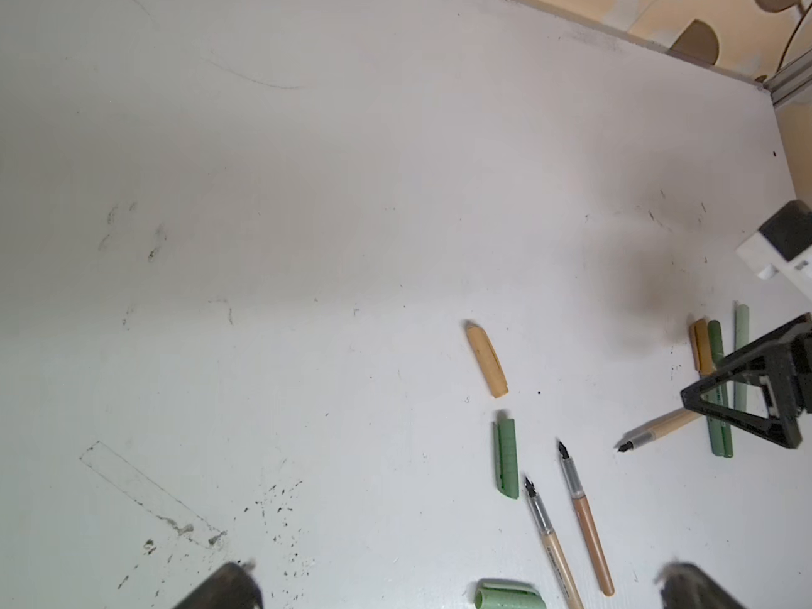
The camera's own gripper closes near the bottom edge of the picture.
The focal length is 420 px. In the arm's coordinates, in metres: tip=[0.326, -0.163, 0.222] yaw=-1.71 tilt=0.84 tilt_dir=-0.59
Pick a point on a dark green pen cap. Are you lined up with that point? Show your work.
Dark green pen cap: at (497, 596)
Going straight down, the gripper lands at: (316, 515)
Gap right in the image ≈ 0.130 m
Gap up in the image ≈ -0.057 m
Image right, in the arm's axes = (cos(yaw), sin(yaw)) = (cos(-1.71), sin(-1.71)) = (-0.139, -0.990)
Image up, in the arm's axes = (-sin(yaw), cos(yaw)) = (0.990, -0.139)
Move = gap right · image right + gap up · image up = 0.130 · (-0.139, -0.990) + (-0.057) · (0.990, -0.139) = (-0.075, -0.121) m
Target = tip + move = (0.326, -0.163) + (-0.075, -0.121) = (0.251, -0.284) m
Distance to move = √((-0.075)² + (-0.121)²) = 0.142 m
Lined up (within 0.02 m)? 0.142 ≥ 0.02, so no
